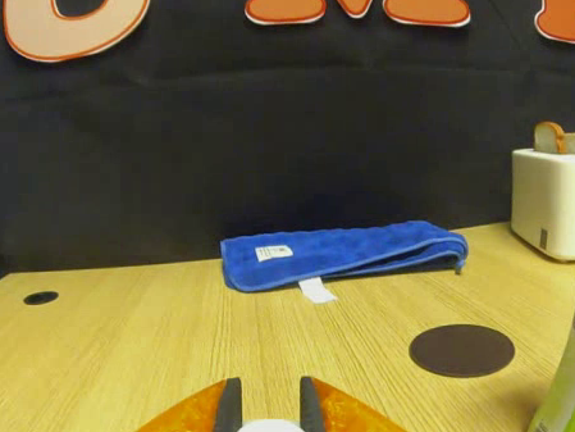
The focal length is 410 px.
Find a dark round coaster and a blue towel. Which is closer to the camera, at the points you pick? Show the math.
Dark round coaster: at (453, 349), depth: about 32.4 cm
Blue towel: at (272, 259), depth: about 58.2 cm
Compare the depths: 32.4 < 58.2
Closer to the camera: dark round coaster
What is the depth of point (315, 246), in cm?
59.4
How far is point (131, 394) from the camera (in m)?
0.31
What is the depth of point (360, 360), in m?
0.34
